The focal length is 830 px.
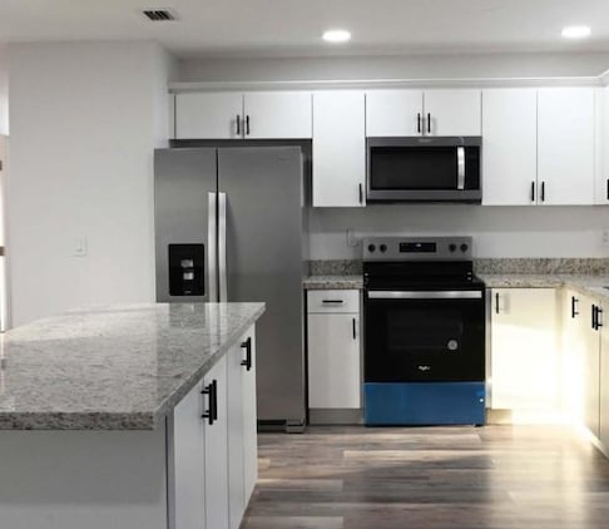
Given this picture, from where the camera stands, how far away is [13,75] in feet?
16.2

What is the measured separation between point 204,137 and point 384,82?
1.17 meters

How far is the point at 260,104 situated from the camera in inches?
204

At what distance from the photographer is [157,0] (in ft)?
13.0

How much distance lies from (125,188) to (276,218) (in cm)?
94

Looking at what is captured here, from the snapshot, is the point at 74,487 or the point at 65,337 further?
the point at 65,337

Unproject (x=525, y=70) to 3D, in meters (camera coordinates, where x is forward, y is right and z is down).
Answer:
(5.36, 1.44, -1.26)

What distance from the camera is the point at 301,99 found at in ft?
16.9

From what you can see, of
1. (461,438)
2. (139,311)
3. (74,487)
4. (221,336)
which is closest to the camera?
(74,487)

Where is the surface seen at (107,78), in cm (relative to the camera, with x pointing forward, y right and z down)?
(491, -118, -111)

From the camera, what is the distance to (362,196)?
5.18m

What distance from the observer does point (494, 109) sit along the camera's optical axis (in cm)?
511

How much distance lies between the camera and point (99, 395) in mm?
1913

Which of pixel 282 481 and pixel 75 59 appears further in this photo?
pixel 75 59

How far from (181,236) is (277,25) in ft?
4.34

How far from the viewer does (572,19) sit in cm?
441

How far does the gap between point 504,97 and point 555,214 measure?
0.91m

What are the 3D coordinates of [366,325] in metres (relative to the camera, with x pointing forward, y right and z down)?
(4.96, 0.37, 0.36)

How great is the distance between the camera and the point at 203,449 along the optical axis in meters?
2.43

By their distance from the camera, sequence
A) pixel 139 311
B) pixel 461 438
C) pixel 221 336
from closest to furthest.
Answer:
pixel 221 336 → pixel 139 311 → pixel 461 438

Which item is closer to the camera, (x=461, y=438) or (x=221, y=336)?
(x=221, y=336)

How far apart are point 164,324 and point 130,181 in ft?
6.59

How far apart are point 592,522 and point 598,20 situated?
261 cm
